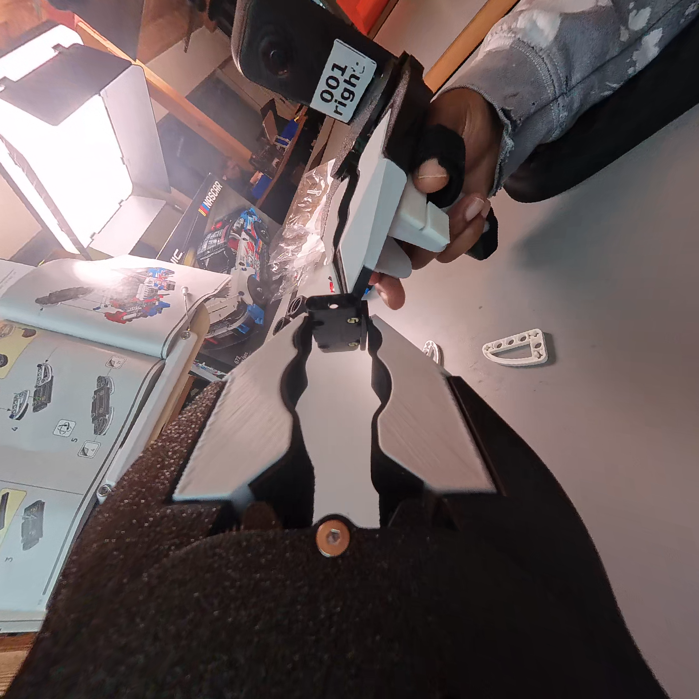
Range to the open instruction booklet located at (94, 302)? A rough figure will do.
37cm.
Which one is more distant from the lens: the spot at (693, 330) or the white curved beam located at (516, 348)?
The white curved beam located at (516, 348).
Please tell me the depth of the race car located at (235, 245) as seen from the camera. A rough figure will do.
67cm.
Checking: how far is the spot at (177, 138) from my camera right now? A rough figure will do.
382cm.
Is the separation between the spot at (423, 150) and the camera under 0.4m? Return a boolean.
True
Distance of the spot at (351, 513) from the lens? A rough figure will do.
25cm.
